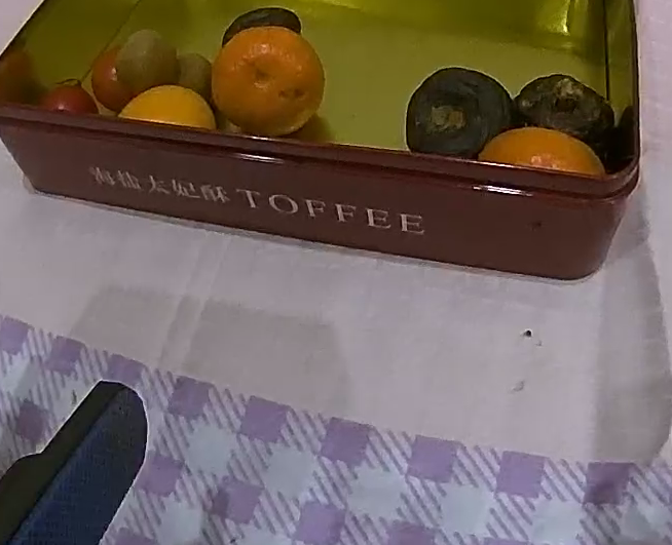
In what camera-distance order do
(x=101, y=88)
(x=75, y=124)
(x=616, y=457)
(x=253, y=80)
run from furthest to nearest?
(x=101, y=88)
(x=253, y=80)
(x=75, y=124)
(x=616, y=457)

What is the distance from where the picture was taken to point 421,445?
0.176 metres

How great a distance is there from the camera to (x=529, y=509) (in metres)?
0.162

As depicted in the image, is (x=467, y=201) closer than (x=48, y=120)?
Yes

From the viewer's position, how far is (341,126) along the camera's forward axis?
24.1cm

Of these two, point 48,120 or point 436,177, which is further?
point 48,120

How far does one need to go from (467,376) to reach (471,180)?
59 mm

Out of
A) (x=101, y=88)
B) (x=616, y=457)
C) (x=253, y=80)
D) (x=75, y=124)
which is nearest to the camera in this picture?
(x=616, y=457)

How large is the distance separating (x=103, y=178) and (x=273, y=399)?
0.101 meters

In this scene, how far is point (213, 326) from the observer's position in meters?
0.205

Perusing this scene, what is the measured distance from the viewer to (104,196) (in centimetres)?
22.9

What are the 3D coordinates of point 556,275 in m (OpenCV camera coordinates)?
(0.071, 0.002, 0.195)

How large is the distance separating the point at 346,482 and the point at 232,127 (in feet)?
0.462

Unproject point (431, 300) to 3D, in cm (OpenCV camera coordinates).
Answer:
(3.0, 0.9, 19.9)

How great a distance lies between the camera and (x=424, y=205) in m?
0.180

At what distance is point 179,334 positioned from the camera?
205mm

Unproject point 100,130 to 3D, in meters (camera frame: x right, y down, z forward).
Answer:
(-0.079, -0.045, 0.195)

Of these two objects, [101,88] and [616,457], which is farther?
[101,88]

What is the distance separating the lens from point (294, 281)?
21.0cm

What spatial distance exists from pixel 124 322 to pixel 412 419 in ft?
0.334

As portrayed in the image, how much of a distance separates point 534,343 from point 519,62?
0.129 meters

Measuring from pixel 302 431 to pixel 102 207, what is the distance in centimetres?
12.0

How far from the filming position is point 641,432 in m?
0.167
